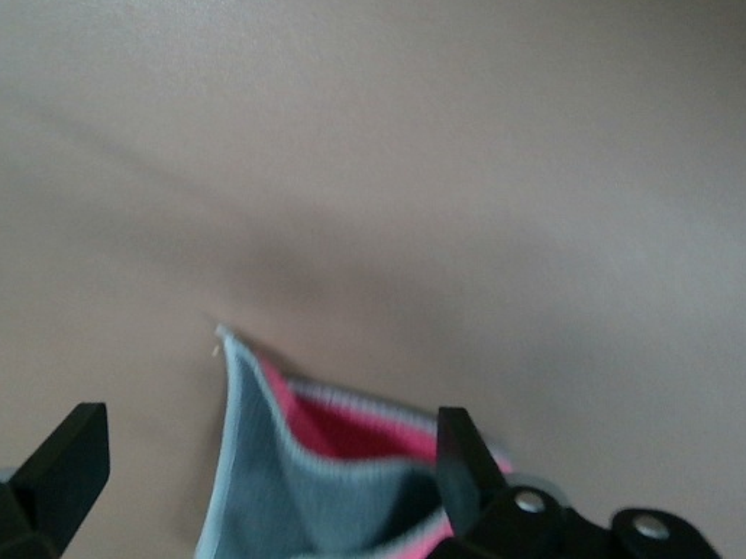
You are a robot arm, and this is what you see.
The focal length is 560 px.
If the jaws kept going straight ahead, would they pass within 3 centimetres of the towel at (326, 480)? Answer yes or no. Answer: No
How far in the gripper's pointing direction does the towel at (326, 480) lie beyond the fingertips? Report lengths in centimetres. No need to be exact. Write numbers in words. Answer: Six centimetres
